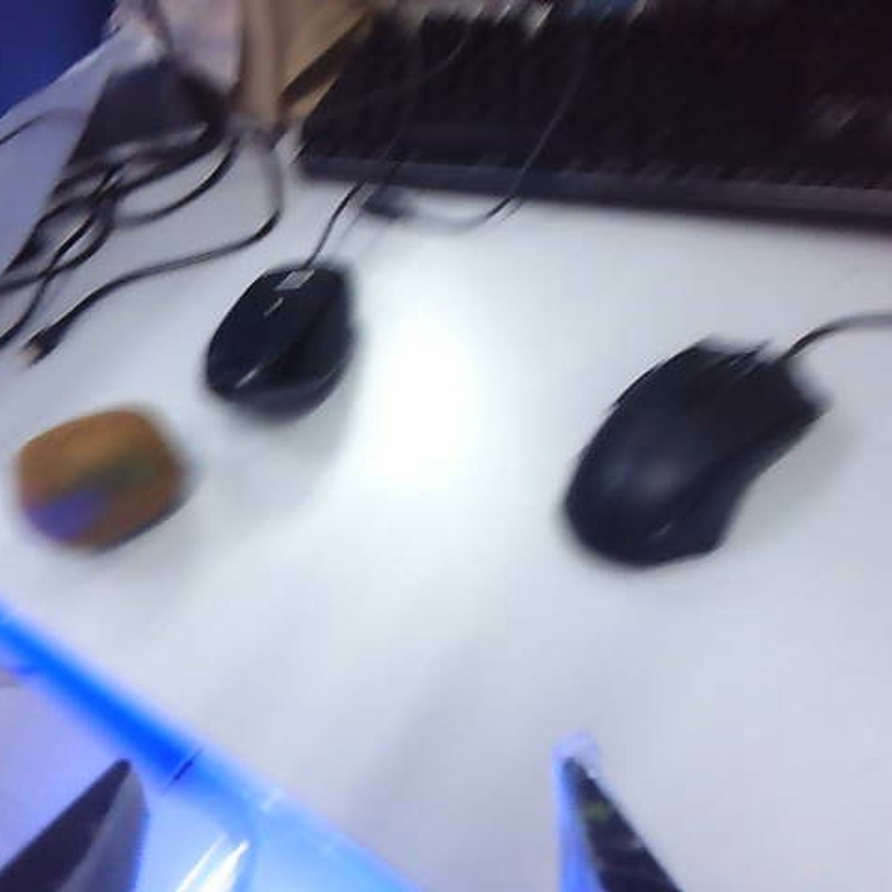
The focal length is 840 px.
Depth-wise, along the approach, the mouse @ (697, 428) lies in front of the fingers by 22 centimeters.
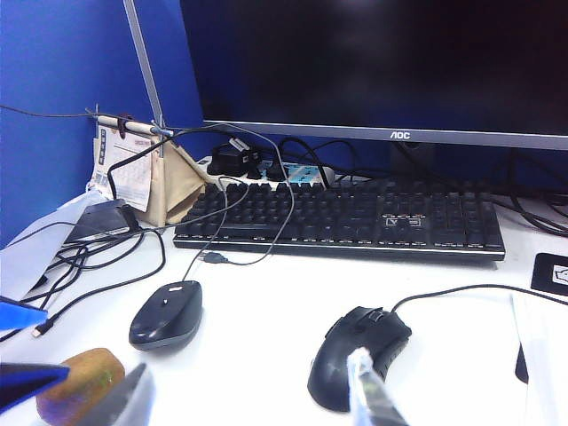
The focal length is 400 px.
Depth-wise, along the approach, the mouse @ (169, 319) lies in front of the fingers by 22 centimeters.
